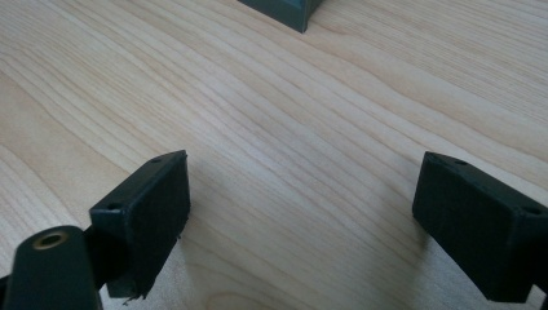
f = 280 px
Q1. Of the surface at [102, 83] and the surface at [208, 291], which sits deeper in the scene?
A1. surface at [102, 83]

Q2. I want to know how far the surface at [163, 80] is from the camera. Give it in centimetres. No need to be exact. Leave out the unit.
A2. 13

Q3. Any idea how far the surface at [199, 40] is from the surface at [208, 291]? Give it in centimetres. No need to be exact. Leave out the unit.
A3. 12

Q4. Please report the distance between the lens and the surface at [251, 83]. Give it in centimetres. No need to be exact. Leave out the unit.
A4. 13

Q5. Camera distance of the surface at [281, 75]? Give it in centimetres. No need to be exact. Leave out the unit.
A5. 13

